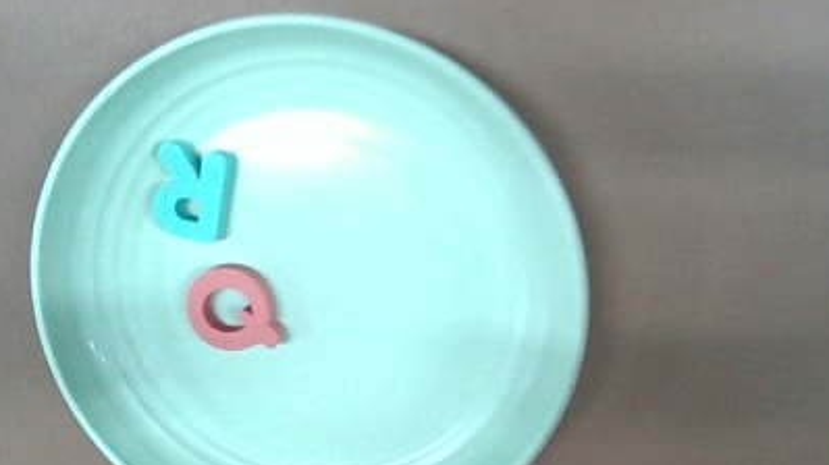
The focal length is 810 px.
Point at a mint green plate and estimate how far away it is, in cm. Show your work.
Location: (399, 216)
Edges: (32, 283), (584, 283)
Apparent span = 584 − 32 = 552 px
Physical span ≈ 19.7 cm
Depth = focal length × physical span / apparent span = 810 × 19.7 / 552 = 28.9 cm
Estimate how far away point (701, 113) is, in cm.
28.3
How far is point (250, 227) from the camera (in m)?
0.300
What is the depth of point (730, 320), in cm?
30.5
